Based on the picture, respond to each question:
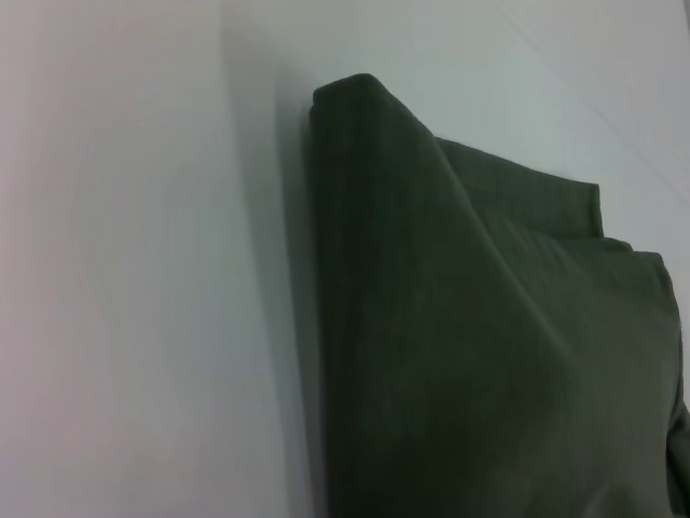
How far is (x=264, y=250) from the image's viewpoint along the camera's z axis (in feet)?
0.639

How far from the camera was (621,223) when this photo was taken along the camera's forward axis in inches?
17.93

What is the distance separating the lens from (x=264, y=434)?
0.588 feet

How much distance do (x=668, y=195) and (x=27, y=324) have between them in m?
0.560

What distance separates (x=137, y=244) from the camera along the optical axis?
163 mm

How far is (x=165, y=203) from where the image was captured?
0.562 ft

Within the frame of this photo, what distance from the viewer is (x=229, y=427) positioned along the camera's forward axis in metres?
0.171

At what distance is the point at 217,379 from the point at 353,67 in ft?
0.445

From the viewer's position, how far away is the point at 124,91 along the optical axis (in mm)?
169

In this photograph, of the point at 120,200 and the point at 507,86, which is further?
the point at 507,86

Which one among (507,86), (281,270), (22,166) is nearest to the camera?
(22,166)

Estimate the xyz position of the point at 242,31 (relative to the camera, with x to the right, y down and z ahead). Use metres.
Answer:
(-0.030, -0.072, 0.207)

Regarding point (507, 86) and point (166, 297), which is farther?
point (507, 86)

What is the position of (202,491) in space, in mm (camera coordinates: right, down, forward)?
(-33, 56, 160)

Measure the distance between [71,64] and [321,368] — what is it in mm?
109

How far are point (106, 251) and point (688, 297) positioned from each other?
0.522 m

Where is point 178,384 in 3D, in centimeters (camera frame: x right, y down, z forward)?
(-3.9, 3.0, 16.2)

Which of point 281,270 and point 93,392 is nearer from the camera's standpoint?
point 93,392

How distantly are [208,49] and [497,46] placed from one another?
21.3 centimetres

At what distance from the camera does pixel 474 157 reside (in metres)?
0.303

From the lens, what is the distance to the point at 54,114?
15.4 cm

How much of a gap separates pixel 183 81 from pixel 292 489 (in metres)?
0.118

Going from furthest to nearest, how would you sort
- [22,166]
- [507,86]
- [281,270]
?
[507,86] > [281,270] > [22,166]
